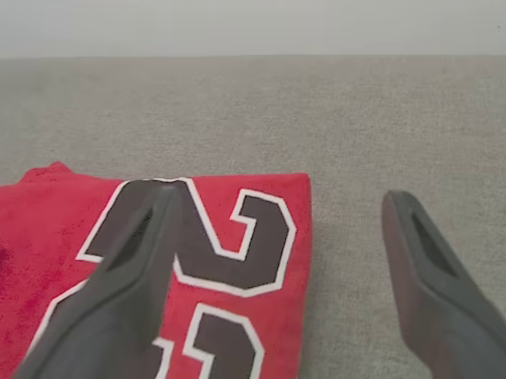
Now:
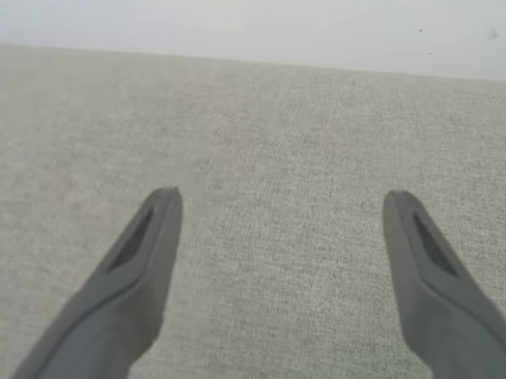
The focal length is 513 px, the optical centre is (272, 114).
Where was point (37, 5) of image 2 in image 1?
[171, 29]
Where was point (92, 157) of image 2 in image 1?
[254, 113]
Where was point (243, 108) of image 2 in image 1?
[360, 78]
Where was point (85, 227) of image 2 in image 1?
[260, 151]
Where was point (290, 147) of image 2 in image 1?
[401, 100]
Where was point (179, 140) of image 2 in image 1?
[315, 100]
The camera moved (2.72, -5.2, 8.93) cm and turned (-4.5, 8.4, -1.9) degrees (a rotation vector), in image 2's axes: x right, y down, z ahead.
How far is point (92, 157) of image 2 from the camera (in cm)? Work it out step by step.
In image 1: (254, 113)
Lens distortion: small
Corrected for the turn = (254, 113) rotated by (4.5, -8.4, 1.9) degrees = (178, 70)
Parallax in y = 70 - 157 = -87 px
Pixels from centre = 70 - 114 = -44 px
Depth = (focal length · move down - pixels from centre · move ahead) / parallax = (513 · (-5.2) - (-44) · 8.93) / (-87) = (-2667.6 - (-392.92)) / (-87) = -2274.68 / (-87) = 26.1 cm
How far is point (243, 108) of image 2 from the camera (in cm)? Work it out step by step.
In image 1: (360, 78)
Lens distortion: small
Corrected for the turn = (360, 78) rotated by (4.5, -8.4, 1.9) degrees = (286, 40)
Parallax in y = 40 - 108 = -68 px
Pixels from centre = 40 - 114 = -74 px
Depth = (focal length · move down - pixels from centre · move ahead) / parallax = (513 · (-5.2) - (-74) · 8.93) / (-68) = (-2667.6 - (-660.82)) / (-68) = -2006.78 / (-68) = 29.5 cm
